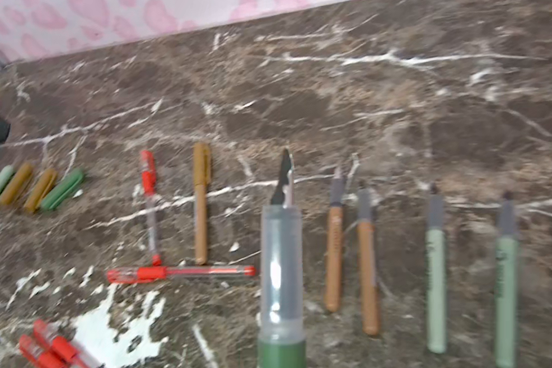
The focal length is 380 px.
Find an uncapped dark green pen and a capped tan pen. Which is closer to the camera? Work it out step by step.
Uncapped dark green pen: pixel (280, 360), depth ≈ 8.5 cm
Capped tan pen: pixel (200, 203), depth ≈ 37.1 cm
Comparison: 8.5 < 37.1
Closer to the camera: uncapped dark green pen
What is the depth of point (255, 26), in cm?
54.8
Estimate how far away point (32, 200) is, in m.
0.454
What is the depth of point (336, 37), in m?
0.477
